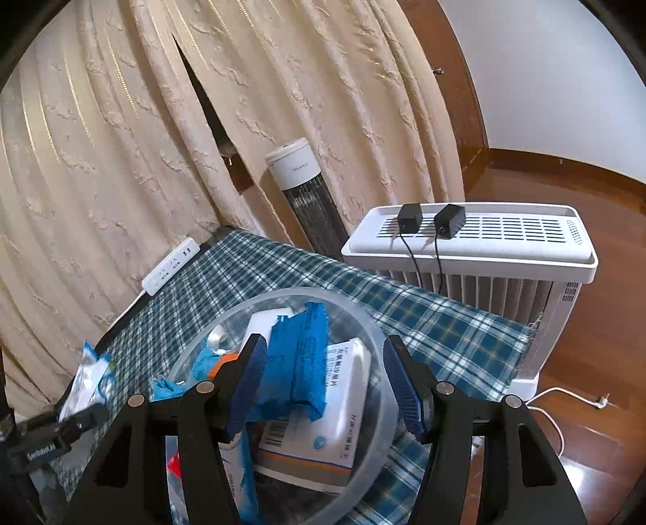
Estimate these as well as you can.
1. Depth-wise, which is further back, the surface at (473, 171) or the surface at (300, 371)?
The surface at (473, 171).
2. Depth-wise, which is further back, the surface at (175, 119) or the surface at (501, 185)?
The surface at (501, 185).
3. Depth-wise, which is further back, the surface at (422, 467) or the surface at (380, 290)?
The surface at (380, 290).
